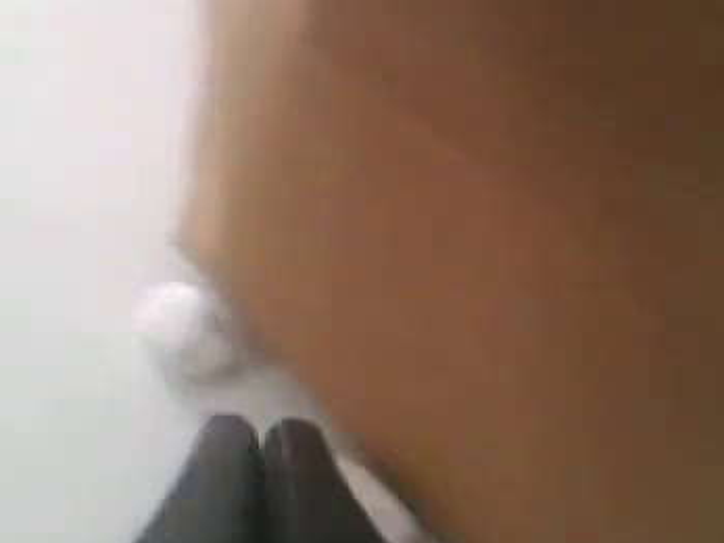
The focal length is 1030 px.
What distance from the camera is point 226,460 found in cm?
10.3

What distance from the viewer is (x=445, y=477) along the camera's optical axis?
0.260 metres

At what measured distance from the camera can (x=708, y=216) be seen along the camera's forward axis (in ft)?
0.544

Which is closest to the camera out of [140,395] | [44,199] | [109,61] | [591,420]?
[591,420]

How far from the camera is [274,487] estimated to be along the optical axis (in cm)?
9.9

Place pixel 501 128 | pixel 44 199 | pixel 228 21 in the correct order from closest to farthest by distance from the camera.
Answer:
1. pixel 501 128
2. pixel 228 21
3. pixel 44 199

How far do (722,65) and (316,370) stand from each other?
15.4 cm

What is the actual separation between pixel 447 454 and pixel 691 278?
95 mm

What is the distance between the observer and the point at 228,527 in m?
0.091

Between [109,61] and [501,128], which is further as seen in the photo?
[109,61]

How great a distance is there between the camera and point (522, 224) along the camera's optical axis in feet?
0.625

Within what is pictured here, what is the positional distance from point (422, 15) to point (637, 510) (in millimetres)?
107

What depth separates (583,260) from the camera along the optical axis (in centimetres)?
18.6

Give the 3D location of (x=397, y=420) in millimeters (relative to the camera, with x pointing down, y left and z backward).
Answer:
(37, -9, -262)

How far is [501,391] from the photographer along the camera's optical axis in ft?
0.730

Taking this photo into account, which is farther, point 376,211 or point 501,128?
point 376,211

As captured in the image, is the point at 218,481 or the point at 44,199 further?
the point at 44,199

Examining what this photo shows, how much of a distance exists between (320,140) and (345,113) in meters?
0.013

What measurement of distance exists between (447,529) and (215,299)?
0.092 metres

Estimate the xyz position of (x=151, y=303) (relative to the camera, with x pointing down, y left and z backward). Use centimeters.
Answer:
(1.0, 6.3, -30.5)

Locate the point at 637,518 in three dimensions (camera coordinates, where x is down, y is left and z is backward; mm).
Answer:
(49, -54, -216)

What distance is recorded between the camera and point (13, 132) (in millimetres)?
357

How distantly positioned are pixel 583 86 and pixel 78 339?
0.191 metres
